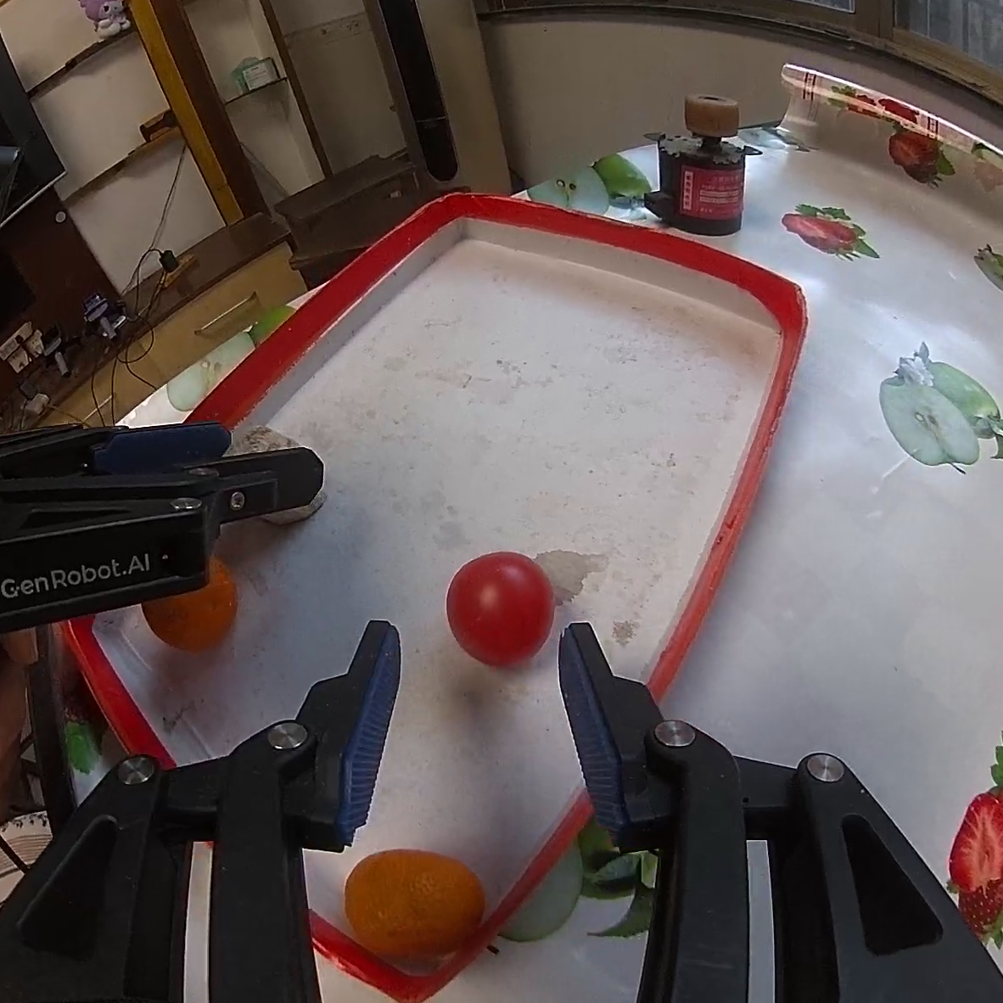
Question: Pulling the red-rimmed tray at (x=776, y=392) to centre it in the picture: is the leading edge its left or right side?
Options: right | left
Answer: left

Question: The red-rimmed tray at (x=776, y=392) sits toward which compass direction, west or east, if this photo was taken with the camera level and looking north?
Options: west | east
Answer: east

